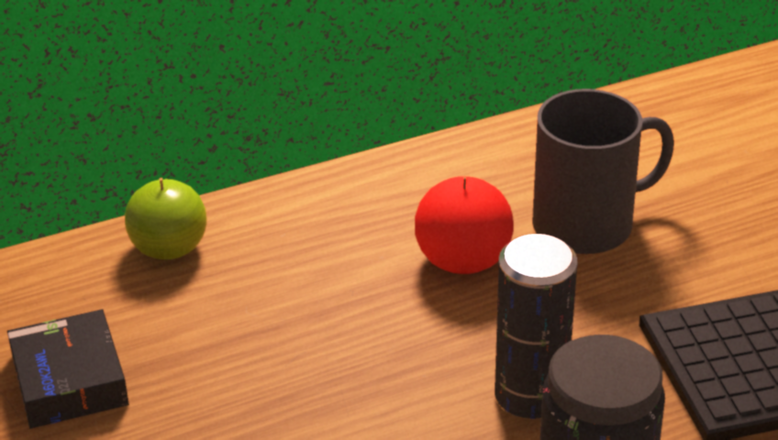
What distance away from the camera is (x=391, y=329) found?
128.5cm

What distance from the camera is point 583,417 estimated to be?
1045 mm

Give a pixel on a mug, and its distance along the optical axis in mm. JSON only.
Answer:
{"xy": [592, 178], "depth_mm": 1306}

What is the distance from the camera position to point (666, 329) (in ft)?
4.120

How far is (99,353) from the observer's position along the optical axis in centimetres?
122.9

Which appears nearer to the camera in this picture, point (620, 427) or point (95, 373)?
point (620, 427)

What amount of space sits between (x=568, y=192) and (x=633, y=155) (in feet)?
0.191

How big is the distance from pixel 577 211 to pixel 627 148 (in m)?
0.065

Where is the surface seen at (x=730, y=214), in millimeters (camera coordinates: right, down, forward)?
(282, -4, 1391)

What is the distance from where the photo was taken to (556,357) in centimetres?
107.4

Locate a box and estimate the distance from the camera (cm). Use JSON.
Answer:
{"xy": [67, 368], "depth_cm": 121.7}

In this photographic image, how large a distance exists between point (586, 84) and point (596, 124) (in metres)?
0.654

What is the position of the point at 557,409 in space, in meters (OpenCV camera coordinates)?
(0.106, 0.119, 1.061)

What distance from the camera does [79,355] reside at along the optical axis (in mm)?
1228

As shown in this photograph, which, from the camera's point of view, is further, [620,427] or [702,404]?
[702,404]

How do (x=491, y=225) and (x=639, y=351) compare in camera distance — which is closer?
(x=639, y=351)

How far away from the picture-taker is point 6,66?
1676 millimetres

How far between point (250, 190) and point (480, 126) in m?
0.218

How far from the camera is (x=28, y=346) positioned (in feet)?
4.054
